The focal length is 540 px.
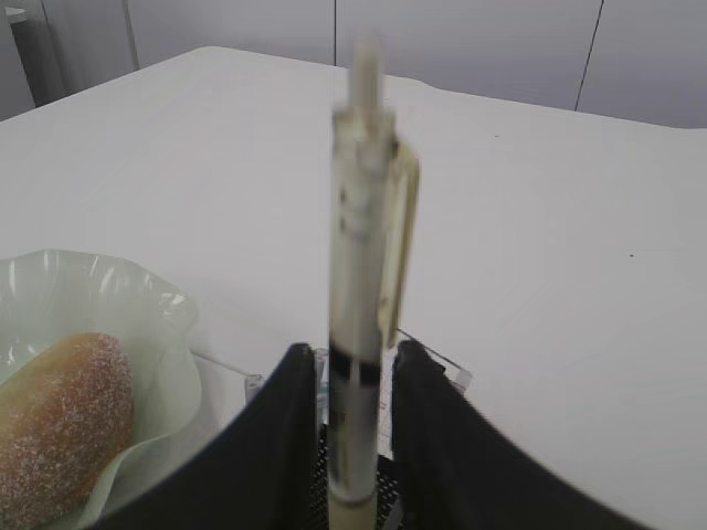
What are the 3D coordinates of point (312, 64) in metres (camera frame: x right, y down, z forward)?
(-0.072, -0.296, 0.896)

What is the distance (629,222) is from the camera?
0.502 meters

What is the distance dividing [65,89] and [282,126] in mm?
959

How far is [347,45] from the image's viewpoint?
2.971ft

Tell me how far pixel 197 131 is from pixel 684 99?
64.2 centimetres

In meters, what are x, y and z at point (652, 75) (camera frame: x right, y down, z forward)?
(0.401, -0.228, 0.739)

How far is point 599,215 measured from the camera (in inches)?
20.09

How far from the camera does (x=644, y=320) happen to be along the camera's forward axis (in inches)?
15.36

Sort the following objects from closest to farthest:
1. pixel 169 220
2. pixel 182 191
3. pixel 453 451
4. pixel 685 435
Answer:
pixel 453 451, pixel 685 435, pixel 169 220, pixel 182 191

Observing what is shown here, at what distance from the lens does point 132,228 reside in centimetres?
48.2

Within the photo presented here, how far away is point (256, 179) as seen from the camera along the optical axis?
561 millimetres

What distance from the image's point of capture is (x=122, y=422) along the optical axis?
27.5 cm

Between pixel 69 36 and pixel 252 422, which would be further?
pixel 69 36

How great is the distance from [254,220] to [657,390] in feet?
1.112

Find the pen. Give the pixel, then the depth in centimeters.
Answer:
[361, 277], 10.0 centimeters

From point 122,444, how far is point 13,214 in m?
0.324

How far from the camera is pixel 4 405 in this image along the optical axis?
0.809 feet

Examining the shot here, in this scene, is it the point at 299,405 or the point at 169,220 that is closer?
the point at 299,405
